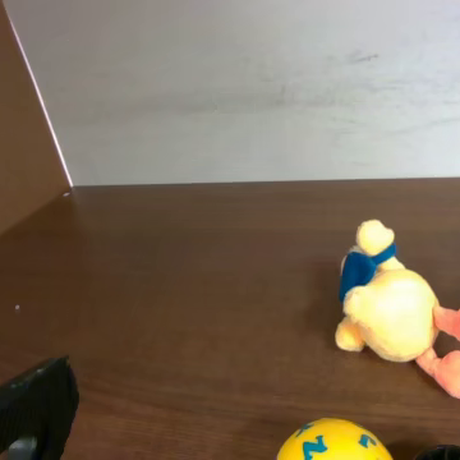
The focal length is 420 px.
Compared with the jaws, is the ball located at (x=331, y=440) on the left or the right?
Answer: It's right for the ball located at (x=331, y=440).
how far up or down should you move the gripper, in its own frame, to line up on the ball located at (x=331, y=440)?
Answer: Shift 0.106m down.
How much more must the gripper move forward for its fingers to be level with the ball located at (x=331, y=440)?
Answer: 0.064m or so.
